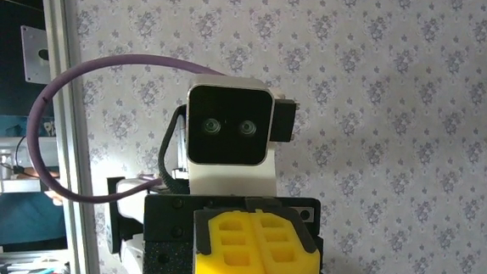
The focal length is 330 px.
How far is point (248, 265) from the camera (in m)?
0.12
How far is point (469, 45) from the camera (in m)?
0.70
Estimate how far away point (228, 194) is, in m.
0.19
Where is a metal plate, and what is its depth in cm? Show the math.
Location: (35, 38)
Opposite edges: (33, 28), (38, 83)
Size in pixels = sqrt((38 - 33)^2 + (83 - 28)^2) = 55 px
Real size ≈ 11.7 cm
Distance = focal length * real size / size in pixels = 330 * 11.7 / 55 = 70.2 cm
